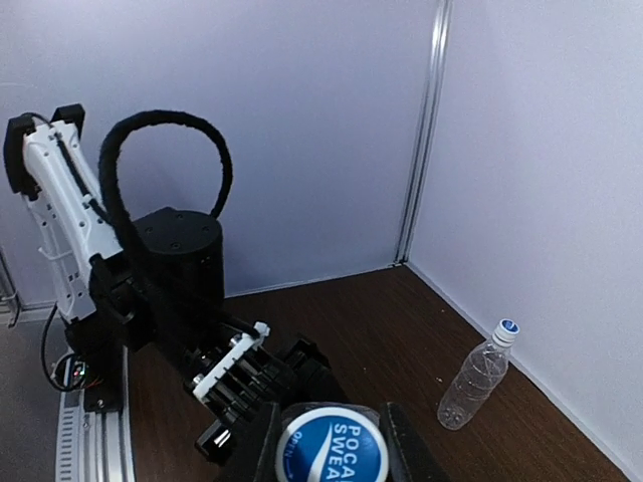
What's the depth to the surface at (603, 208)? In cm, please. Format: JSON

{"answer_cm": 43.4}

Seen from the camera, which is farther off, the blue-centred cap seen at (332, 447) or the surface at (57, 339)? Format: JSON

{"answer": "surface at (57, 339)"}

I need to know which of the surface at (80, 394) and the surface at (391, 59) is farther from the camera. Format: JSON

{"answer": "surface at (391, 59)"}

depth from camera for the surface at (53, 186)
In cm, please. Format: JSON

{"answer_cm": 24.7}

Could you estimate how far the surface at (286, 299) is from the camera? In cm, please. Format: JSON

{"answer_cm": 73.9}

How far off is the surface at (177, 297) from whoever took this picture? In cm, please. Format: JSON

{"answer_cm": 19.4}

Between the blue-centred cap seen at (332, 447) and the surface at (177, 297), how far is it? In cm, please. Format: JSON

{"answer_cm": 15.3}

